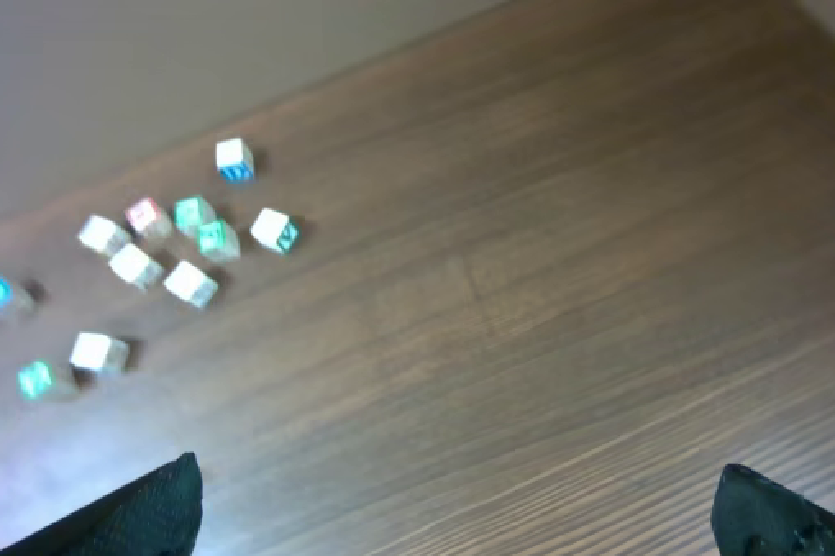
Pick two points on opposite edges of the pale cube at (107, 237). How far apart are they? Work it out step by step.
Actual size ≈ 4.4 cm
Endpoints: (84, 226), (122, 245)
Apparent size = sqrt((122 - 84)^2 + (245 - 226)^2) = 42 px
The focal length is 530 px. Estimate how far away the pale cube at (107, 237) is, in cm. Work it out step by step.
Depth = focal length * actual size / apparent size = 530 * 4.4 / 42 = 55.5 cm
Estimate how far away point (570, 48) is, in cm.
61.6
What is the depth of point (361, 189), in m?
0.573
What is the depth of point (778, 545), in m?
0.076
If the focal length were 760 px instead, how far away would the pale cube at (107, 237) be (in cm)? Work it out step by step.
Depth = focal length * actual size / apparent size = 760 * 4.4 / 42 = 79.6 cm
